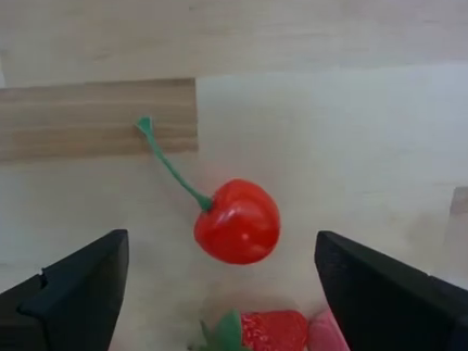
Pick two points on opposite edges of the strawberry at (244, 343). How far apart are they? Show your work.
Physical size ≈ 3.6 cm
Endpoints: (205, 343), (305, 343)
Size in the image = 305 − 205 = 100 px
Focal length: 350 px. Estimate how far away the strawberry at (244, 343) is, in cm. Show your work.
Depth = focal length × physical size ÷ size in the image = 350 × 3.6 ÷ 100 = 12.6 cm
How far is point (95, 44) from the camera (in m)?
0.095
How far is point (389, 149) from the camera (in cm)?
11.9
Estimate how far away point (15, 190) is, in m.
0.106
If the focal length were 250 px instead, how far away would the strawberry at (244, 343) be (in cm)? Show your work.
Depth = focal length × physical size ÷ size in the image = 250 × 3.6 ÷ 100 = 9.0 cm
